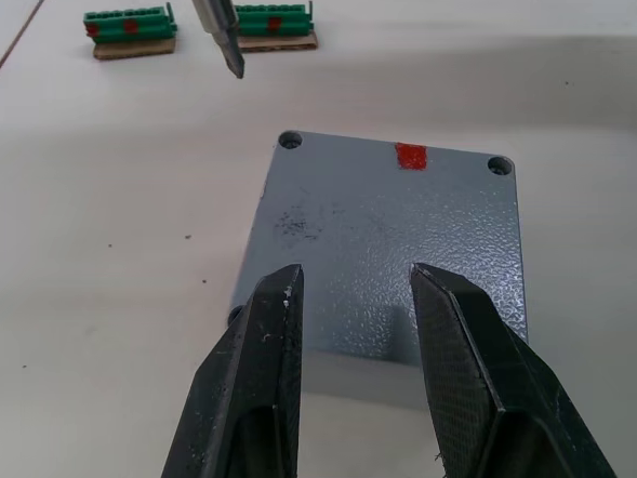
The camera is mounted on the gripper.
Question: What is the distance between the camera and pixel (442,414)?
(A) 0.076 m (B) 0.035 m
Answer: A

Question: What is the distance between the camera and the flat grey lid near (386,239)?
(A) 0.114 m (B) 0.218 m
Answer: A

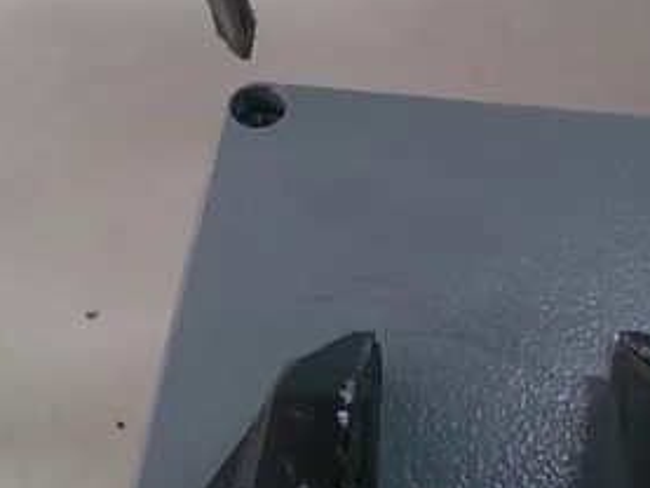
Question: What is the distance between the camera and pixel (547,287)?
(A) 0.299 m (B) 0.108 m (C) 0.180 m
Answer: B

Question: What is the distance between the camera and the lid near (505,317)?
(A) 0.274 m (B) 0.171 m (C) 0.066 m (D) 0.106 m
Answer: D

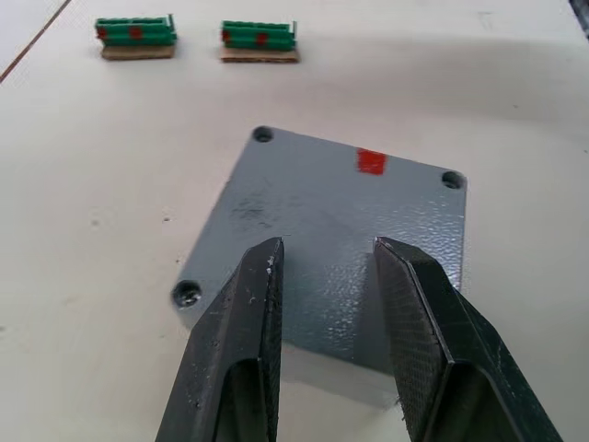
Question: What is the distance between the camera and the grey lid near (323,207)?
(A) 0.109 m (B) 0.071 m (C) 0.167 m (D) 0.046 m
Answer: A

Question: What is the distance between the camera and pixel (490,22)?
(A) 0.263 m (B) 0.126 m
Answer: A

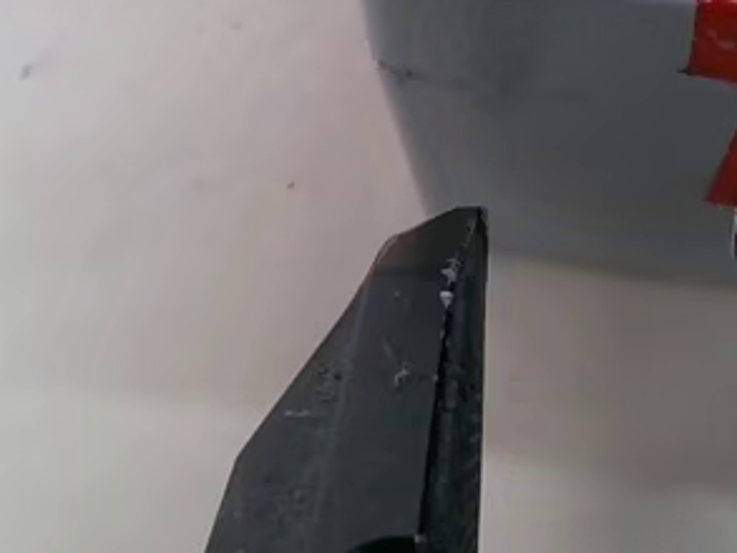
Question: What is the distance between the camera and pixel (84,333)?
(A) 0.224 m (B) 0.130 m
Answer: B

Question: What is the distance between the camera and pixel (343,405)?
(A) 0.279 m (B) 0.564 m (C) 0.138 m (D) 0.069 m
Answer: D

